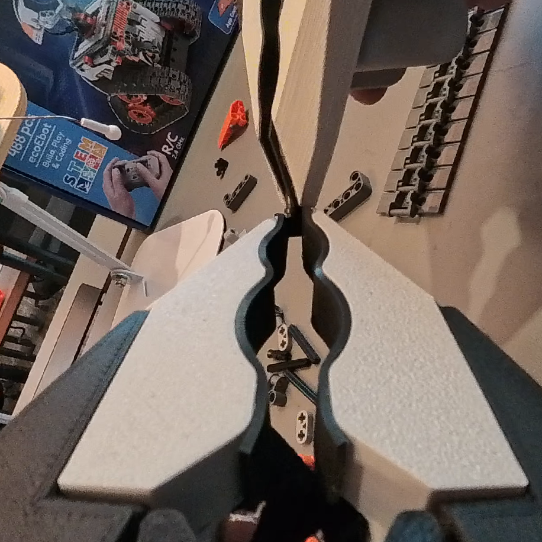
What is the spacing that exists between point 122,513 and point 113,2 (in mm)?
489

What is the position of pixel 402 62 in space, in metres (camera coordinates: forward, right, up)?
(0.136, 0.038, 0.061)

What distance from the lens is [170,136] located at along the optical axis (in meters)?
0.485

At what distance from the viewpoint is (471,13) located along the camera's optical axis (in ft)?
0.772

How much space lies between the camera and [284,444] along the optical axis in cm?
23.1

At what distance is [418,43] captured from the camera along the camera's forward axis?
0.136 meters

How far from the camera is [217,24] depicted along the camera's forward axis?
1.618 feet

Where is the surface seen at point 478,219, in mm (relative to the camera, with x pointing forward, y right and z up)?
(196, 88, 22)

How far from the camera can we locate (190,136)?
0.500 m

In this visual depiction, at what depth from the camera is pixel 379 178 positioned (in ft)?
0.832

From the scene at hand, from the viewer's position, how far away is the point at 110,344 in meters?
0.088

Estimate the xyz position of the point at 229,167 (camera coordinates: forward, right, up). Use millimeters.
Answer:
(403, -33, 89)

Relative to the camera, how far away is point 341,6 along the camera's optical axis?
0.115 metres
